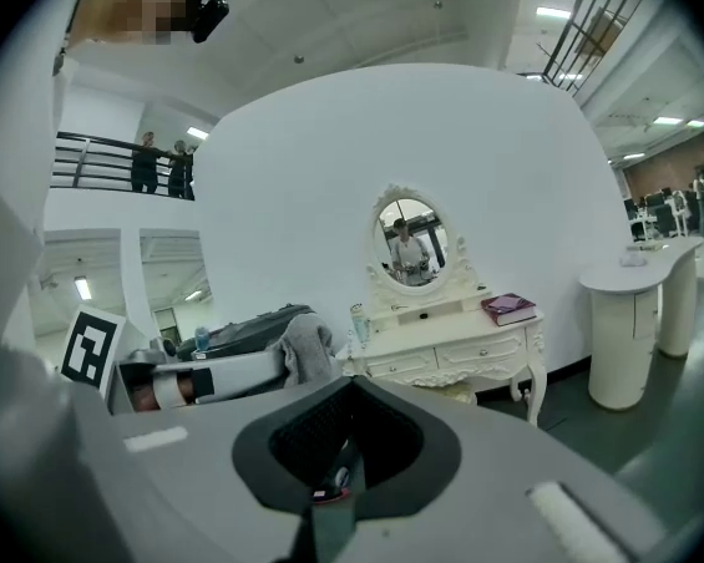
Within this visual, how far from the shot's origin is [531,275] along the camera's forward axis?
0.870 m

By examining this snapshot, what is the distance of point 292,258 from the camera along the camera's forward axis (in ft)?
4.719

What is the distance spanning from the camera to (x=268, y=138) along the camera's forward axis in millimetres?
1446

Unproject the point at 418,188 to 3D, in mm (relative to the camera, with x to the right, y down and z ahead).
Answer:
(406, -579, 1065)

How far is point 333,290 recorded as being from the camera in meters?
1.336

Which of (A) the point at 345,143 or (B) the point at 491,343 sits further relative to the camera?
(A) the point at 345,143

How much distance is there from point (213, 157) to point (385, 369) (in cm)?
285.8

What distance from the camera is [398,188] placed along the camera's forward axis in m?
1.082

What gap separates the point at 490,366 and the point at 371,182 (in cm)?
122.8

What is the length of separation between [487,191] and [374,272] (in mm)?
875

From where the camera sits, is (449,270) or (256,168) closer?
(449,270)

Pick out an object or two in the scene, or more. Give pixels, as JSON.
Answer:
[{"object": "mirror", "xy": [411, 242]}]

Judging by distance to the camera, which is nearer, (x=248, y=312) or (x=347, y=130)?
(x=347, y=130)

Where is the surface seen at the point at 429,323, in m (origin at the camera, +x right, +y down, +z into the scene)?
(0.427, 0.230, 0.977)

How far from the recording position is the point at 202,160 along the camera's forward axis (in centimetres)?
189.1

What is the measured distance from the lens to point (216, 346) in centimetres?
70.3

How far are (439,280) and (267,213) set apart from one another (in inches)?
56.88

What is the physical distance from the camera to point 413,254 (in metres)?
1.162
